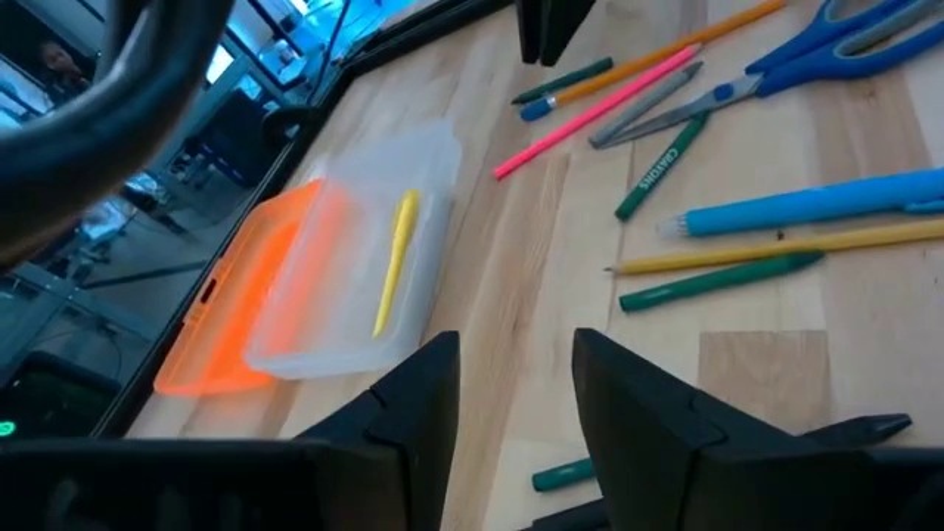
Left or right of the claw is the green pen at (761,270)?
right
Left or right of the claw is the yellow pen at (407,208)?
left
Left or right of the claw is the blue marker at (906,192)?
right
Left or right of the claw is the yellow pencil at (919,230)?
right
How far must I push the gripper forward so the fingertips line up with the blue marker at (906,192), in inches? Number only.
3.7
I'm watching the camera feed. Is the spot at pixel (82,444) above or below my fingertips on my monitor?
below
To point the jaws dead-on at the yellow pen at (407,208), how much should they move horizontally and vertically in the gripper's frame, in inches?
2.6 to the left, 1.1 down
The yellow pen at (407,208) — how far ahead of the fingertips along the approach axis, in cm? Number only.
27.9
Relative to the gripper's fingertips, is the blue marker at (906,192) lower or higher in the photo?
higher
